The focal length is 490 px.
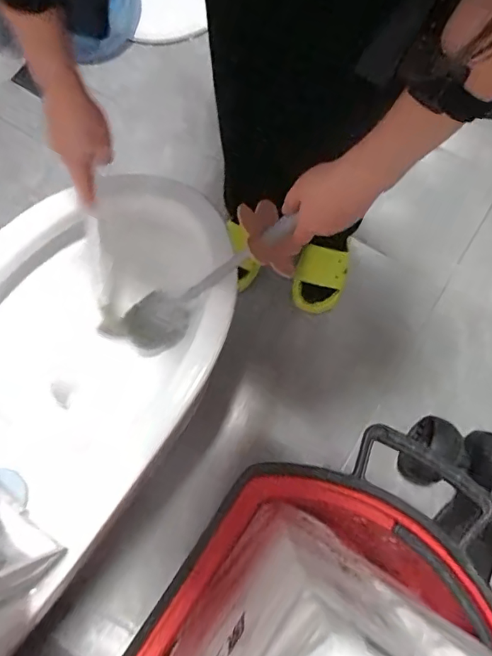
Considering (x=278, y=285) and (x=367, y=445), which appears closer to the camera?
(x=367, y=445)

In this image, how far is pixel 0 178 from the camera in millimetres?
1170

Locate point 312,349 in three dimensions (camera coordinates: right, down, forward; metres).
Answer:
(0.148, 0.049, 1.106)

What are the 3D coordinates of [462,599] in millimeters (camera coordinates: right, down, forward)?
(251, 315, 572)

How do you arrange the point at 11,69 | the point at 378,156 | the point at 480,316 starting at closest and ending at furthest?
the point at 378,156 < the point at 480,316 < the point at 11,69

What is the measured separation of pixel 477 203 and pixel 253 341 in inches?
23.52

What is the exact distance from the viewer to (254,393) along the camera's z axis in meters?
1.091

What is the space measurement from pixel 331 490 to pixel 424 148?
1.357 ft

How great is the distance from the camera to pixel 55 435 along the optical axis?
80.7 centimetres

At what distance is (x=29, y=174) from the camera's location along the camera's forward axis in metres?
1.170

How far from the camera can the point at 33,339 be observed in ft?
2.624

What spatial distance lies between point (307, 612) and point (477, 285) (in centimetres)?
91.6

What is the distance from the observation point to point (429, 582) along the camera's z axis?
74.5 centimetres

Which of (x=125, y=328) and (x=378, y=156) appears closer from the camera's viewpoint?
(x=378, y=156)

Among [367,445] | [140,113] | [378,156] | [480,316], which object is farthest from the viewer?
[140,113]

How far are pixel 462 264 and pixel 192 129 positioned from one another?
70.5 cm

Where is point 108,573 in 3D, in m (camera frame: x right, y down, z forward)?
(-0.268, 0.480, 0.965)

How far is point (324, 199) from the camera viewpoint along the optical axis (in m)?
0.492

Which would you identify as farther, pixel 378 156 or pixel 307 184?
pixel 307 184

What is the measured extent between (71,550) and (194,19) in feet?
4.348

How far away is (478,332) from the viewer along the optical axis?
106.1cm

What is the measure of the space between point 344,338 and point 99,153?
69.1cm

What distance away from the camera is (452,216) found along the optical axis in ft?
3.651
